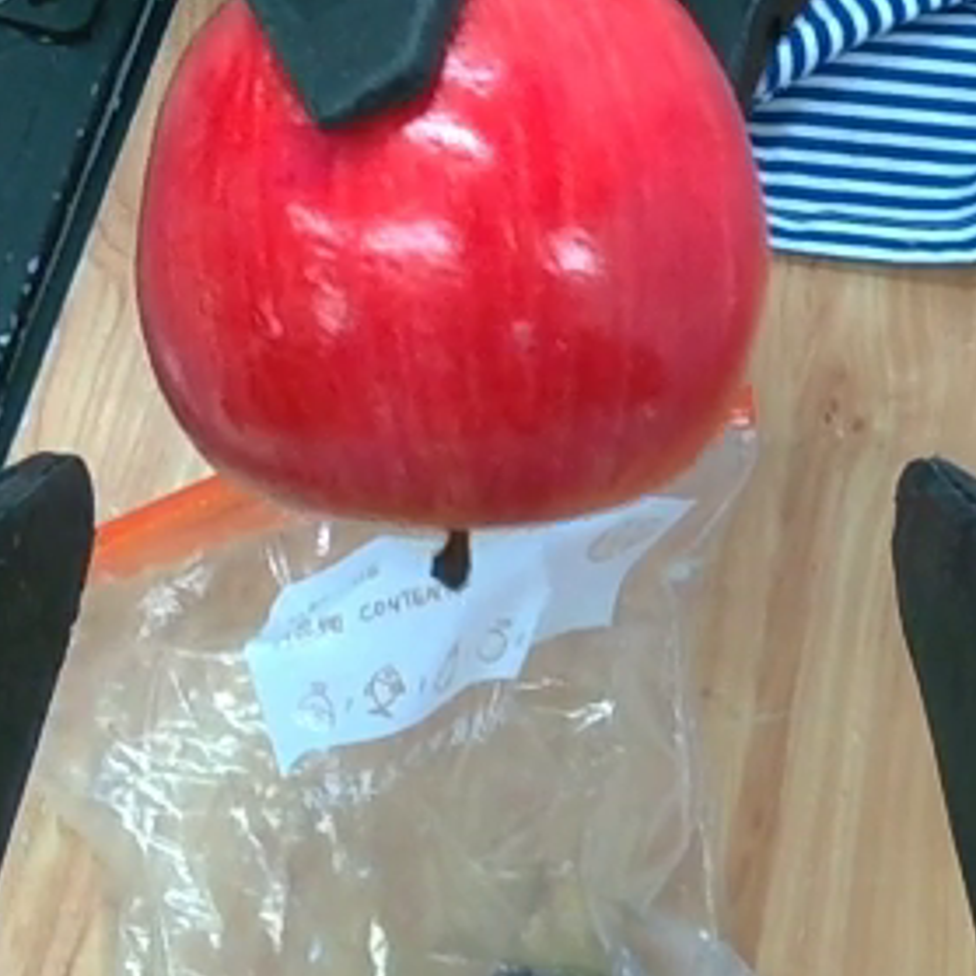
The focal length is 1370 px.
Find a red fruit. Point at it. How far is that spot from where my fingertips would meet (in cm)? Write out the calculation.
Where the fingertips would meet: at (486, 496), depth ≈ 14.9 cm
Red fruit: at (467, 309), depth ≈ 13.7 cm
Ahead = object depth - fingertip depth = 13.7 - 14.9 = -1.2 cm
Right of the fingertips ≈ -0.1 cm
Down from the fingertips ≈ -2.0 cm
Total distance = sqrt(ahead^2 + right^2 + down^2) = sqrt((-1.2)^2 + (-0.1)^2 + (-2.0)^2) = 2.3 cm
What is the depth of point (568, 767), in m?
0.44
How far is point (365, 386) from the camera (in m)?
0.14
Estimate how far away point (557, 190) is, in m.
0.14
